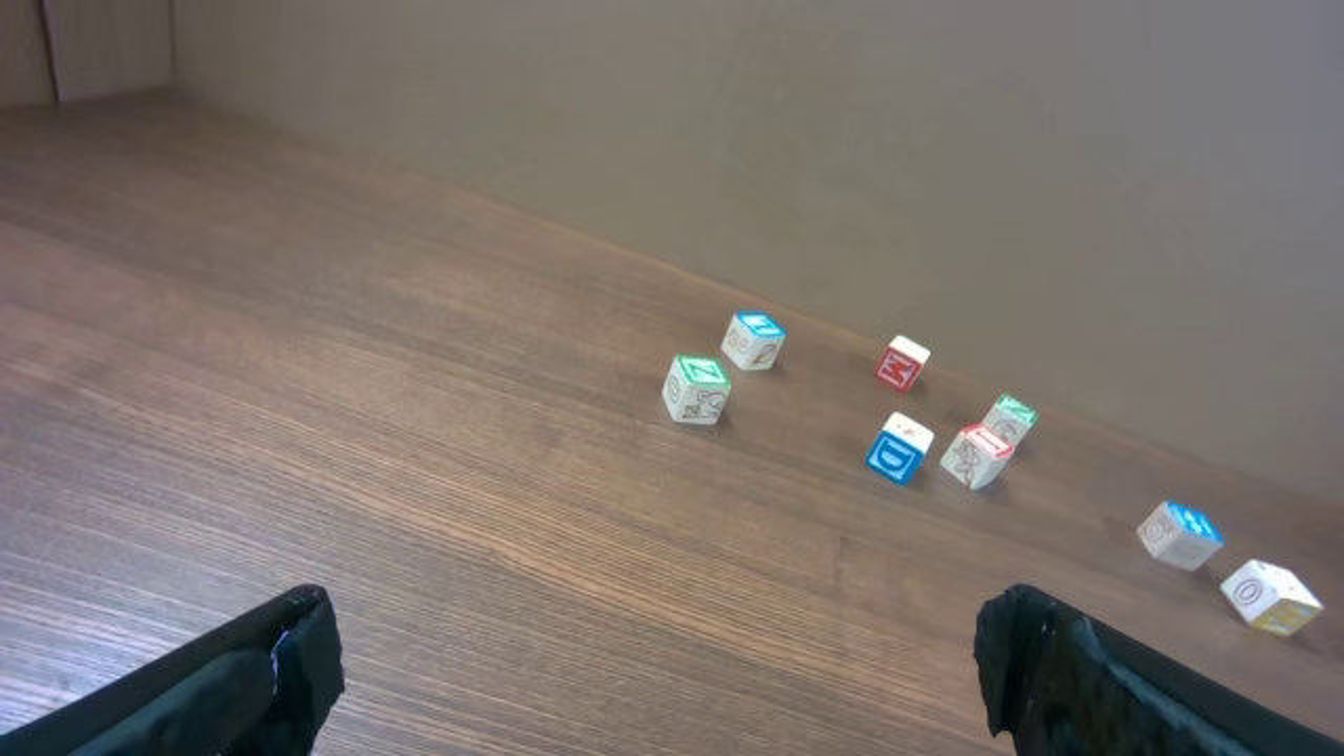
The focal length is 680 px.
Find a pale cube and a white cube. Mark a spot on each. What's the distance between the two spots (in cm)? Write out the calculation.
Pale cube: pixel (698, 385), depth ≈ 41.5 cm
White cube: pixel (1275, 605), depth ≈ 42.0 cm
Offset in the image plane ≈ 38.6 cm
Depth offset = 42.0 - 41.5 = 0.5 cm
Straight-line distance = sqrt(offset in the image plane^2 + depth offset^2) = sqrt(38.6^2 + 0.5^2) = 38.6 cm
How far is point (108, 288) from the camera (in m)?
0.369
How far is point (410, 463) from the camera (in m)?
0.330
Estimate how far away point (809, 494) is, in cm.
40.4
